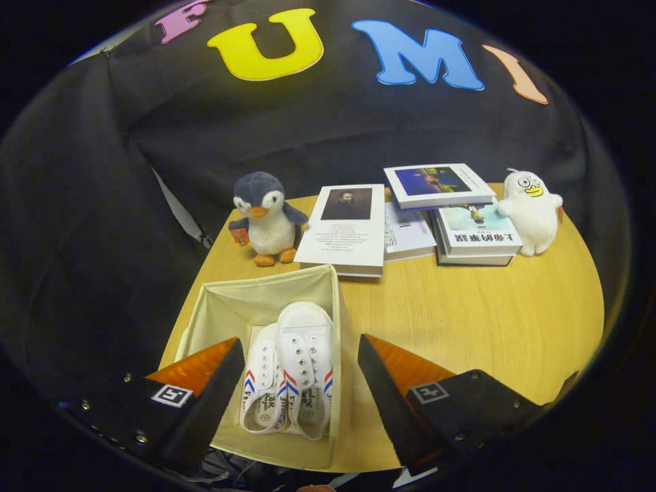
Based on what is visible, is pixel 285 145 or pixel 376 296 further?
pixel 285 145

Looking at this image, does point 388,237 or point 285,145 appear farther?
point 285,145

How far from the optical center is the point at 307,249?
43.4 cm

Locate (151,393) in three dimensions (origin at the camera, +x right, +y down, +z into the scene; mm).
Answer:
(-73, 72, 51)

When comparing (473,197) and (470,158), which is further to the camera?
(470,158)

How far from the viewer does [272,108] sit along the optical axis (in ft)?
1.784

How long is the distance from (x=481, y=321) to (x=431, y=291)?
12.3 centimetres

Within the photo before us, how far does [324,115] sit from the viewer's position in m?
0.563

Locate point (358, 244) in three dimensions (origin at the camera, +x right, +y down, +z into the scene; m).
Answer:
(0.057, -0.002, 0.415)

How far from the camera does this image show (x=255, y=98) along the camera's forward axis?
20.10 inches

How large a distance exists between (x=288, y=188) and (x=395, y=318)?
0.624 meters

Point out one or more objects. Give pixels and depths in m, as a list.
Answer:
- matt cloth box (268, 290): 0.289 m

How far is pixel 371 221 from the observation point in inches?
17.97

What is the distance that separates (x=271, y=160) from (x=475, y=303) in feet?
2.420

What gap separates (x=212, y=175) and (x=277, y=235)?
0.513 m

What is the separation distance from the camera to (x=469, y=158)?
60.1cm

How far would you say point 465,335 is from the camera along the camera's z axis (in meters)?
0.303

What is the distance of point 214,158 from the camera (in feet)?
2.245
